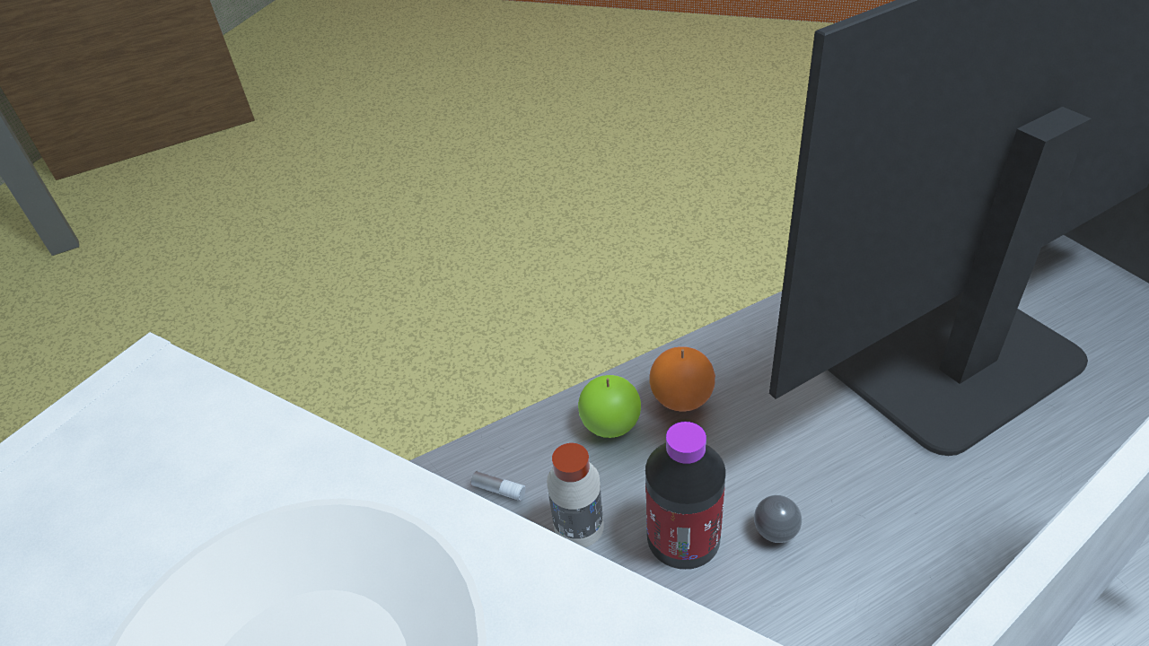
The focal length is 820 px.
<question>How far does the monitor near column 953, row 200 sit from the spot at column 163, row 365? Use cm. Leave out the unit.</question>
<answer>57.6</answer>
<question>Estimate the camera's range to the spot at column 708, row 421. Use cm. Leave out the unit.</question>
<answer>81.0</answer>
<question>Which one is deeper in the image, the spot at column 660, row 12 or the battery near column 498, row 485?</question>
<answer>spot at column 660, row 12</answer>
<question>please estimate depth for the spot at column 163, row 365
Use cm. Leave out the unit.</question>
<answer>44.1</answer>
